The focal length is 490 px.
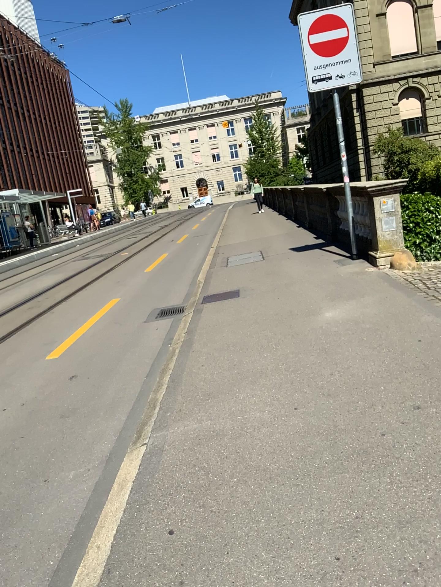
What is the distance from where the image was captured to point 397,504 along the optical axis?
6.64 feet

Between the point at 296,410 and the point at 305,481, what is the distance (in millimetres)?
715

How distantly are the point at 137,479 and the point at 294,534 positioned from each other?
97cm

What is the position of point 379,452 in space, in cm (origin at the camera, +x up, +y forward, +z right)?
(-78, 240, 77)

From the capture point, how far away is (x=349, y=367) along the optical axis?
3.44m

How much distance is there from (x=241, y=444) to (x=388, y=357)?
136 centimetres

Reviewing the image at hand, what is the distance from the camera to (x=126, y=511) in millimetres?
2361

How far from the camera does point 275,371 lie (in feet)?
11.8

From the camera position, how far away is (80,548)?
7.42ft

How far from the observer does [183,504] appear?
231 centimetres

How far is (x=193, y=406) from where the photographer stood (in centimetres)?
332

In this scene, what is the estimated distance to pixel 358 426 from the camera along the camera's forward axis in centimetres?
266

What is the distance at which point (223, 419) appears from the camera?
3066 mm

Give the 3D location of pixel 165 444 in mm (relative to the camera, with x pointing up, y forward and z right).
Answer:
(-905, 2906, -330)

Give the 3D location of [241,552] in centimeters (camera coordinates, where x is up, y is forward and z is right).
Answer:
(-103, 194, 8)
